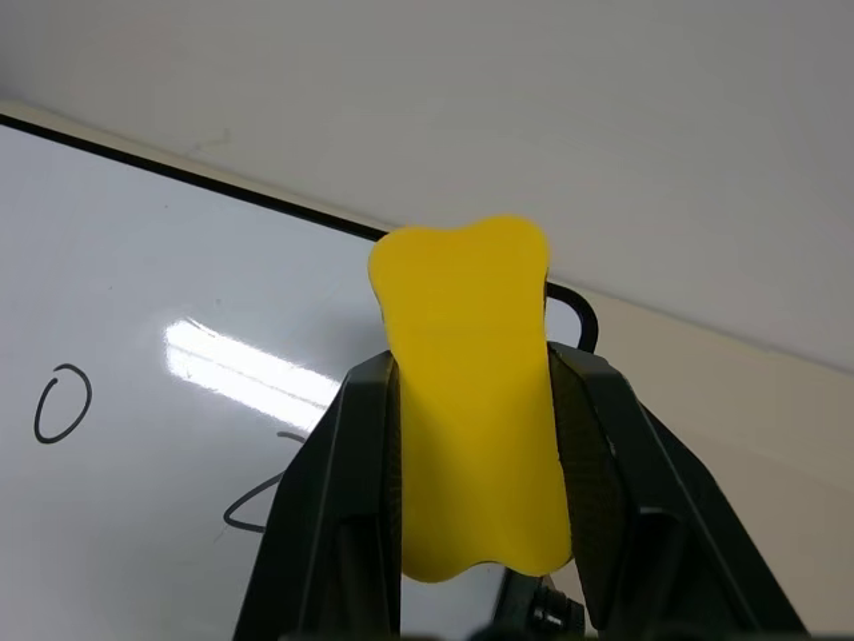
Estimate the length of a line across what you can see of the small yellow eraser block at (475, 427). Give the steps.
Actual size ≈ 6.3 cm
Edge pixels: (455, 228), (489, 562)
Size in the image = √((489 − 455)² + (562 − 228)²) = 336 px
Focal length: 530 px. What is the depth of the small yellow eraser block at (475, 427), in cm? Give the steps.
Distance from the camera = focal length × actual size / size in the image = 530 × 6.3 / 336 = 9.9 cm
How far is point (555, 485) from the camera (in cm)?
8.9
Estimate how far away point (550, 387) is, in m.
0.094
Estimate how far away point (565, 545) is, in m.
0.087
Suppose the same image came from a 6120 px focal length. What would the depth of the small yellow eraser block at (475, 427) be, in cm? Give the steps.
Distance from the camera = focal length × actual size / size in the image = 6120 × 6.3 / 336 = 114.8 cm
